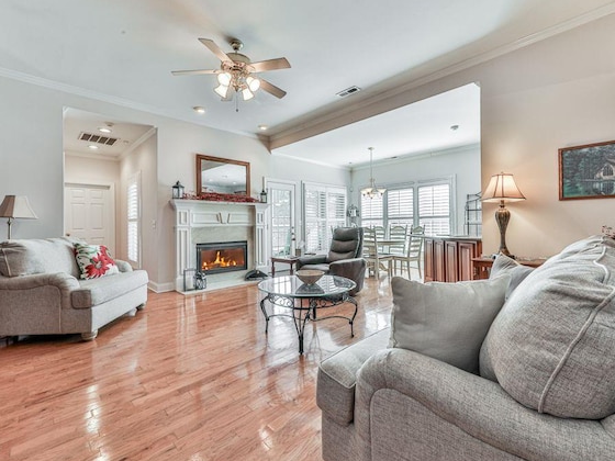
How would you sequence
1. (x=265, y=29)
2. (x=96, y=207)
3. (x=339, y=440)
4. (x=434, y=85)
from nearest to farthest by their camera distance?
1. (x=339, y=440)
2. (x=265, y=29)
3. (x=434, y=85)
4. (x=96, y=207)

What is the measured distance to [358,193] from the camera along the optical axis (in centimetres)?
835

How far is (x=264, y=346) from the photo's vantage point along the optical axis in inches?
105

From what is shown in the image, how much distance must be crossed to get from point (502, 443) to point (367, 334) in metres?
2.22

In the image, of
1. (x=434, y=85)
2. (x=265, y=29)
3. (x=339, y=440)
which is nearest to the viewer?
(x=339, y=440)

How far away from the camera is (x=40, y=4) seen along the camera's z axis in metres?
2.46

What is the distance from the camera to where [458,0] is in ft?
7.96

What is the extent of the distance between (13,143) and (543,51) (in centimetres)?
574

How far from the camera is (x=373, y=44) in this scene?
304 centimetres

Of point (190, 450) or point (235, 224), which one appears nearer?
point (190, 450)

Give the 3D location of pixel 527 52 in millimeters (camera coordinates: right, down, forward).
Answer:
(2135, -1732, 2950)

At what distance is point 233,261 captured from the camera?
562cm

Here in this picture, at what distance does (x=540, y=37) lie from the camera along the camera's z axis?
2843mm

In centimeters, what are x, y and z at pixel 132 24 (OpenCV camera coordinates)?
(-156, -184, 271)

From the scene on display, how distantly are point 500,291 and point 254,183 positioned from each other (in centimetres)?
525

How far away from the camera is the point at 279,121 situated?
5.26 m

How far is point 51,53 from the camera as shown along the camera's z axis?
124 inches

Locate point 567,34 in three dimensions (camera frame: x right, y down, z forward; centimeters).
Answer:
(233, -176, 273)

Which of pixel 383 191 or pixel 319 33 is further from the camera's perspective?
pixel 383 191

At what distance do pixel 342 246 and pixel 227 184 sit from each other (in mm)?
2344

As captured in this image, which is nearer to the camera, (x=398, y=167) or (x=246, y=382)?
(x=246, y=382)

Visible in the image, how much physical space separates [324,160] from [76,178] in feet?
17.2

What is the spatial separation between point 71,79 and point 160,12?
200cm
